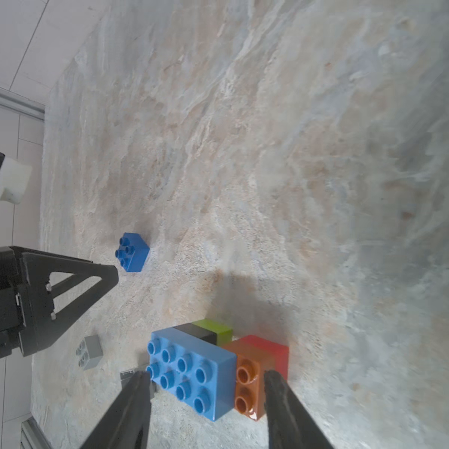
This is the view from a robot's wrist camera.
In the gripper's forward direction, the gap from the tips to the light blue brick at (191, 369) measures 4.4 cm.
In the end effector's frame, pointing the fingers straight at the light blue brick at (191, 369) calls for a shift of 0.9 cm to the left and 5.2 cm down.
